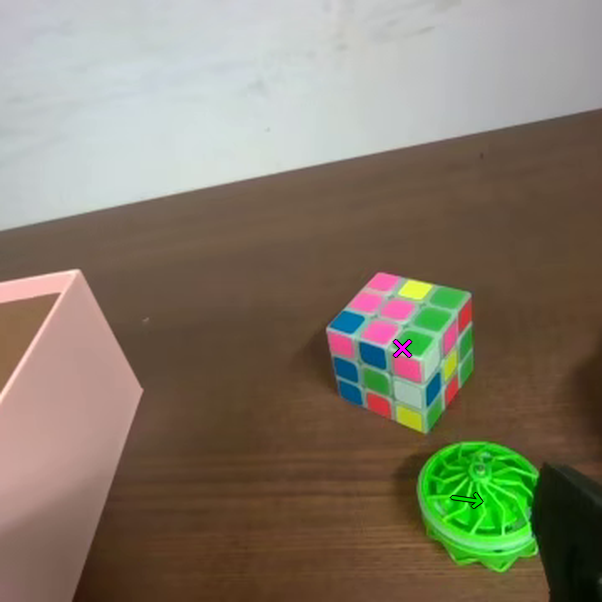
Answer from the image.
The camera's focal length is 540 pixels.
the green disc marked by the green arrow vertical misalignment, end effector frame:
Down 3.8 inches.
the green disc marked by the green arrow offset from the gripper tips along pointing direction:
3.8 inches.
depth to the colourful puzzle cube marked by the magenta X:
10.4 inches.
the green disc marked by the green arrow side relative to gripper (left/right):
Right.
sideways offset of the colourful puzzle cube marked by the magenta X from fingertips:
Right 3.0 inches.
